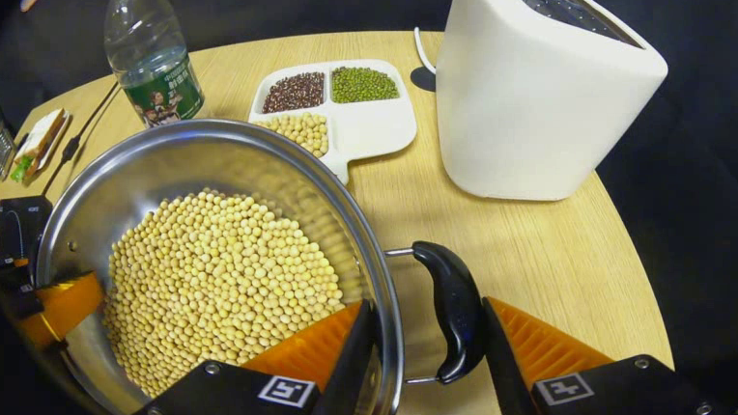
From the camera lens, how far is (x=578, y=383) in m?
0.055

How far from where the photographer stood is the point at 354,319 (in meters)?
0.123

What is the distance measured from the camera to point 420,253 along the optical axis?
15.4 cm

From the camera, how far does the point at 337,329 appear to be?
0.381ft

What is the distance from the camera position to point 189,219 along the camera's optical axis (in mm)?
211

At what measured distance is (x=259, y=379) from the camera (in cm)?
7.1

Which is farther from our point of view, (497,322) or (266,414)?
(497,322)

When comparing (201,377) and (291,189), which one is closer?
(201,377)

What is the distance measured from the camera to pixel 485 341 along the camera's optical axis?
0.119m

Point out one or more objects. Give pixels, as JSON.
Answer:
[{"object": "divided dish", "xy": [368, 128]}]

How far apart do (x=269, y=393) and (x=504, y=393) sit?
0.072m

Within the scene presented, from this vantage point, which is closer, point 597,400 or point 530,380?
point 597,400

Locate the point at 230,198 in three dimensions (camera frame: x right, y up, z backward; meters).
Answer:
(-0.104, 0.007, -0.223)

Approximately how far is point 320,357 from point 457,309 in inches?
2.61

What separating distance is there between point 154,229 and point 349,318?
0.182 m

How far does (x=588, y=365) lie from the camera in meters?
0.068

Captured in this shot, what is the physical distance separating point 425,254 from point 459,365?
0.063 meters

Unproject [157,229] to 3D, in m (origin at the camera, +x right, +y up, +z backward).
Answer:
(-0.165, -0.020, -0.206)
